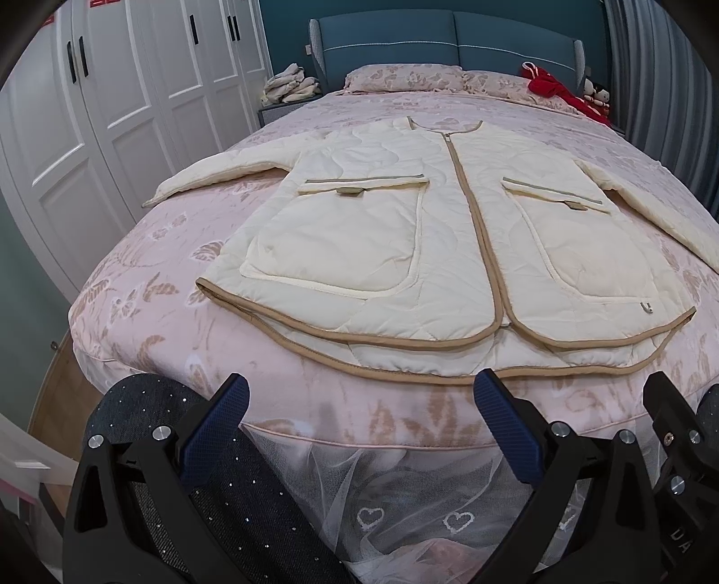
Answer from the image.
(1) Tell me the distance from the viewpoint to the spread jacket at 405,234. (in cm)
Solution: 23.2
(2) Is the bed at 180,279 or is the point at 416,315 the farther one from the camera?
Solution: bed at 180,279
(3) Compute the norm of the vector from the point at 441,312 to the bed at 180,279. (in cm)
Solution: 26.4
